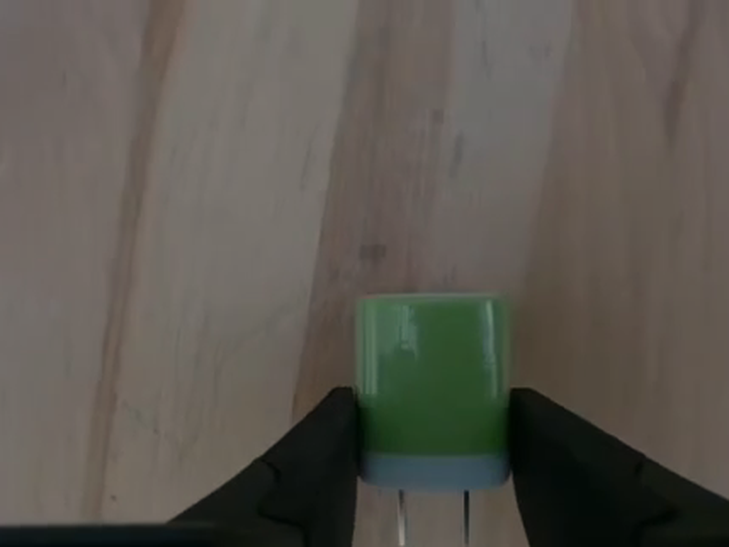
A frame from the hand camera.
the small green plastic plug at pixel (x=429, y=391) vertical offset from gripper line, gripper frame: 1.0 centimetres up
